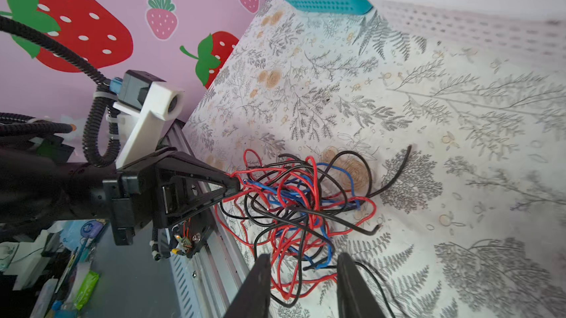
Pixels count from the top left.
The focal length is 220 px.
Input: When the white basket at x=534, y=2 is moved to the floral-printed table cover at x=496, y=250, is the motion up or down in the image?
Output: Down.
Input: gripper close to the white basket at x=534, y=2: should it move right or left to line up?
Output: Right.
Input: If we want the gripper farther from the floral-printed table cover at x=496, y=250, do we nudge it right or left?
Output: Left.
